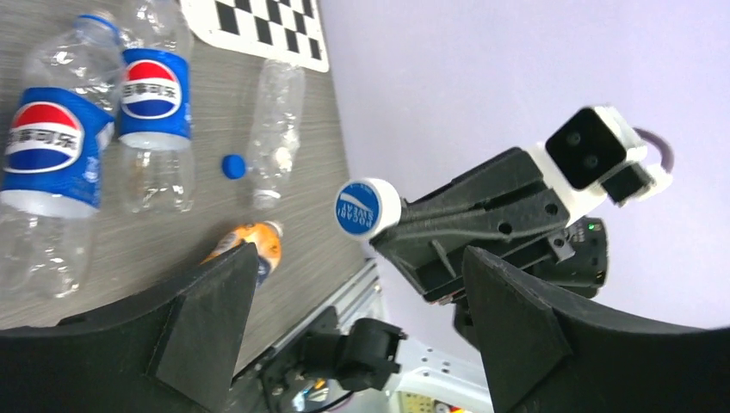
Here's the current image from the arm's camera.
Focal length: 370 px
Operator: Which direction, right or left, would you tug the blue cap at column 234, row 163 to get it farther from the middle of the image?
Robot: left
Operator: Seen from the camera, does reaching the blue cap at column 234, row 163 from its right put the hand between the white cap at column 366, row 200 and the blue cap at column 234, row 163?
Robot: yes
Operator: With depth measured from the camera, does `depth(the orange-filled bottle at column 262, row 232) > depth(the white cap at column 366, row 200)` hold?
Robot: yes
